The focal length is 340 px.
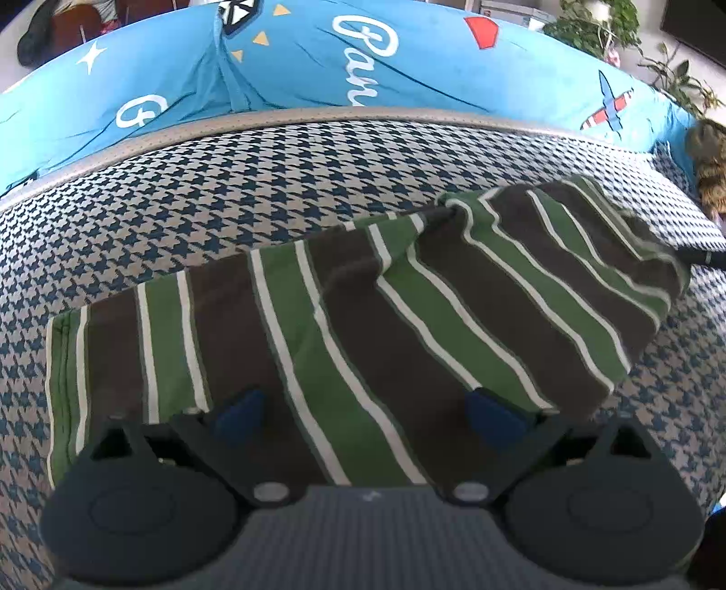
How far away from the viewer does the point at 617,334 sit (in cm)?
19.0

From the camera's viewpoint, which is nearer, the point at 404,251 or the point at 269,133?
the point at 404,251

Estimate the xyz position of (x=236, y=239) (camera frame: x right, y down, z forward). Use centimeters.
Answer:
(-9.6, -5.3, 22.4)

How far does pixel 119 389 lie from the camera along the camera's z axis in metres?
0.14

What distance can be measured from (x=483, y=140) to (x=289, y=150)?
0.764 ft

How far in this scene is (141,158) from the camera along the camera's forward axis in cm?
29.2

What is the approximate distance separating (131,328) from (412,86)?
16.66 inches

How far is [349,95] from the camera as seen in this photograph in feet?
1.19

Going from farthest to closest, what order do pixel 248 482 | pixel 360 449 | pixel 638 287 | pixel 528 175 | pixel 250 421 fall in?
1. pixel 528 175
2. pixel 638 287
3. pixel 360 449
4. pixel 250 421
5. pixel 248 482

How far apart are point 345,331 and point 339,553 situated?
0.14m

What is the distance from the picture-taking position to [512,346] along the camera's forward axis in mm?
183

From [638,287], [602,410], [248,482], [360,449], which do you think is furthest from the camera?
[638,287]

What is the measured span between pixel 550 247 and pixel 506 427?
0.606 feet

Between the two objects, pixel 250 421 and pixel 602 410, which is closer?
pixel 250 421

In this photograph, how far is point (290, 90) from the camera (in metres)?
0.34

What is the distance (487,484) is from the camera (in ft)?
0.20

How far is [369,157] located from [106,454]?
30.9 cm

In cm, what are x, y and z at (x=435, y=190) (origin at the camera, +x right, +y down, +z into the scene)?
(5.7, -10.8, 27.8)

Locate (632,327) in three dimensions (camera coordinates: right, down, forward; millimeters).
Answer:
(193, 10, 195)

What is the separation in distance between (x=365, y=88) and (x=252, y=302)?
1.110 feet

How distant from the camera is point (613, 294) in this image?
0.21 metres

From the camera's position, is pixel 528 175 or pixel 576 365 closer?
pixel 576 365

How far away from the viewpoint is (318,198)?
256mm
